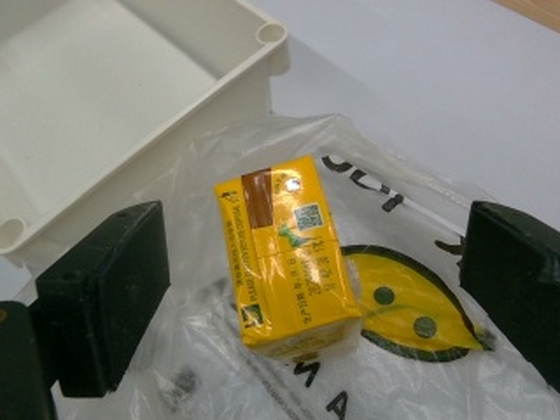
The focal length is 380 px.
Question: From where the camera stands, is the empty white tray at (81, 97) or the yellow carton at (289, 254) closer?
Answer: The yellow carton

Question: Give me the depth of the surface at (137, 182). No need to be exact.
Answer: 21cm

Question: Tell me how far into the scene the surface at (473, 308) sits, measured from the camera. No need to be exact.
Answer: 20cm

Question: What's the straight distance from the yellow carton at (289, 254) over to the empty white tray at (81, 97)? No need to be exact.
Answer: 29cm

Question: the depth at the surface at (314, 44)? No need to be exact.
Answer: 32cm

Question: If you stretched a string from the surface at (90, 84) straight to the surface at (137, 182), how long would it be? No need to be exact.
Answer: 18cm

